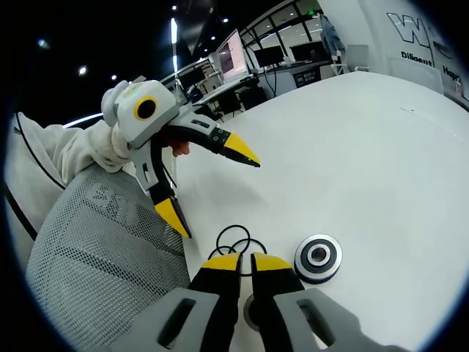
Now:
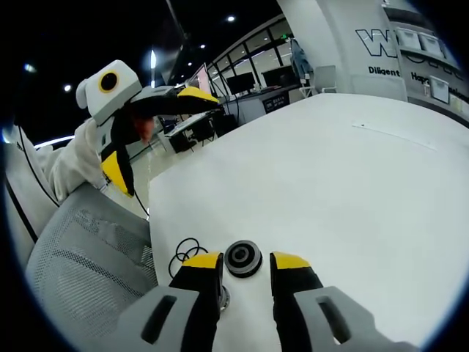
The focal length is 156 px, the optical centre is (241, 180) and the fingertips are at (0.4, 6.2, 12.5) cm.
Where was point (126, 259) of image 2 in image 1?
[148, 244]
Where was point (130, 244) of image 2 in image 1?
[154, 226]
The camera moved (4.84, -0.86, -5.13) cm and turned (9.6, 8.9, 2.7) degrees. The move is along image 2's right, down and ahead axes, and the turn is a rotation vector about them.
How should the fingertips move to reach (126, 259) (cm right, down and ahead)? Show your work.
Same point in image 1: (148, 244)
Lens distortion: too large to triangulate
Depth: about 19.9 cm
Right of the camera: about -21.2 cm
Down from the camera: about 14.6 cm
Offset = (right, down, depth) - fingertips = (-21.2, 14.6, 19.9) - (0.4, 6.2, 12.5) = (-21.6, 8.4, 7.4) cm
Would the fingertips close on that exact spot? no
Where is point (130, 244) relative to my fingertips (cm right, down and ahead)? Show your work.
Same point in image 1: (154, 226)
Lens distortion: too large to triangulate
Depth: about 23.5 cm
Right of the camera: about -22.3 cm
Down from the camera: about 12.9 cm
Offset = (right, down, depth) - fingertips = (-22.3, 12.9, 23.5) - (0.4, 6.2, 12.5) = (-22.7, 6.7, 11.0) cm
Would the fingertips close on that exact spot? no
